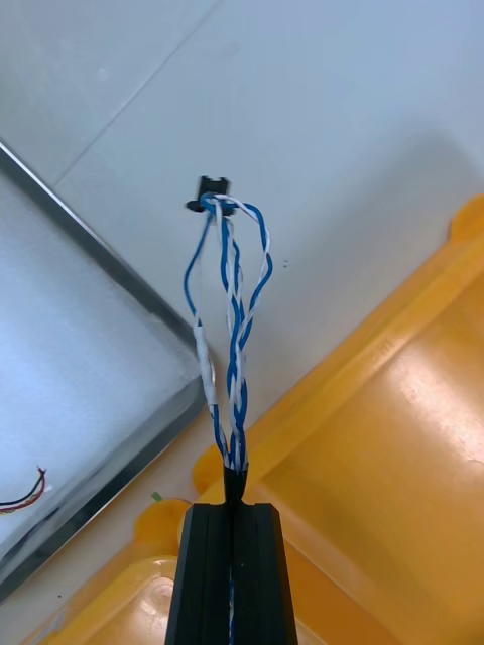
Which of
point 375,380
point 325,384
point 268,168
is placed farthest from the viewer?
point 375,380

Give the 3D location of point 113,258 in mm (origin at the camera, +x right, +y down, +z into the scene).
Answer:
(-77, -41, 255)

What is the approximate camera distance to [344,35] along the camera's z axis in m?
0.245

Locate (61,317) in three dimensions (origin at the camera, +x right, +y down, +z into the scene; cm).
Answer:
(-11.2, -0.3, 25.7)

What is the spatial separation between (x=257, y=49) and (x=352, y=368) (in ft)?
0.660

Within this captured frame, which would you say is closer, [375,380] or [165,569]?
[165,569]

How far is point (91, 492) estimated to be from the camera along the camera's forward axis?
0.852 ft

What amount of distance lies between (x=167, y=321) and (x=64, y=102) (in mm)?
148

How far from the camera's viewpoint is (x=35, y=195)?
0.803 feet

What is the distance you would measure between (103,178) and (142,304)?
8.3 cm

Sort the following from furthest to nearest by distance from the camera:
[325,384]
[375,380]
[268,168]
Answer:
[375,380] → [268,168] → [325,384]

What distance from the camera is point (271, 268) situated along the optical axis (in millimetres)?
266

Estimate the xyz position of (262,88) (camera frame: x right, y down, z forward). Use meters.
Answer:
(0.018, -0.146, 0.247)

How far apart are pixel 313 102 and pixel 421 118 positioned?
73 mm

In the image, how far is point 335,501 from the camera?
29.8cm

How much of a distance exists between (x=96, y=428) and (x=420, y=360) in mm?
232

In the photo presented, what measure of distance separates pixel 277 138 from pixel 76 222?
139 mm

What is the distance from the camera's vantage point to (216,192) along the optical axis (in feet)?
0.839

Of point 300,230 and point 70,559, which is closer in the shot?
point 300,230

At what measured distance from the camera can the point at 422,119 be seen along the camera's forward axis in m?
0.258

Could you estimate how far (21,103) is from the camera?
0.775ft

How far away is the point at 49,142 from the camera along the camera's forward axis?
0.793ft

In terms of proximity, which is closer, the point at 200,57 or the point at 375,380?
the point at 200,57
